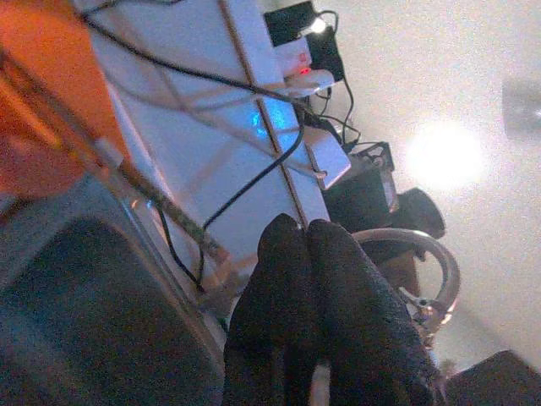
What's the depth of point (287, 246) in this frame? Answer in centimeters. Point (287, 246) sits about 7.8 cm away.
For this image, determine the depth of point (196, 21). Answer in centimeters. Approximately 37.0 cm.
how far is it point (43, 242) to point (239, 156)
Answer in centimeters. ~27.1 cm
